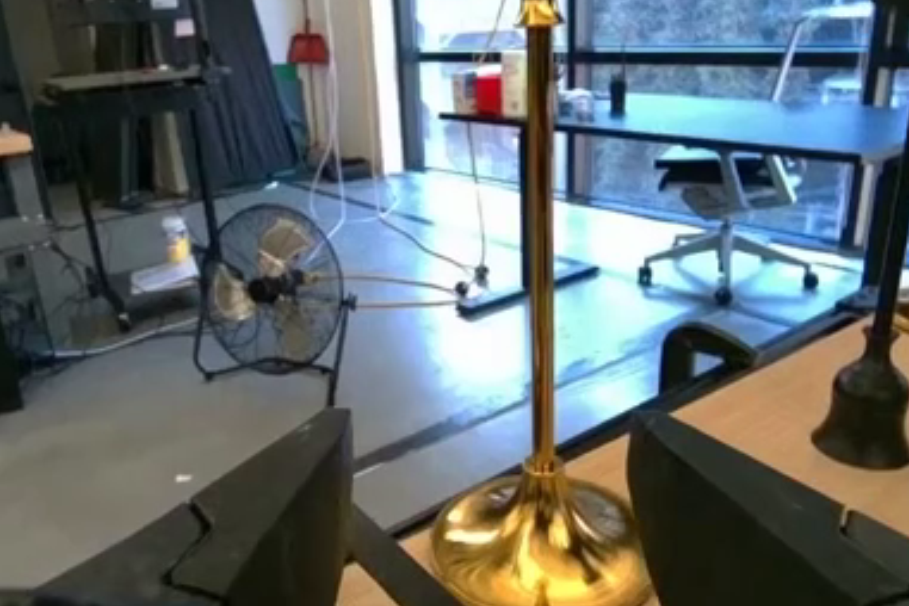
The side of the gripper that the dark flared holder at pixel x=864, y=440 is on is the right.
To be level with the dark flared holder at pixel x=864, y=440, the gripper must still advance 13.9cm.
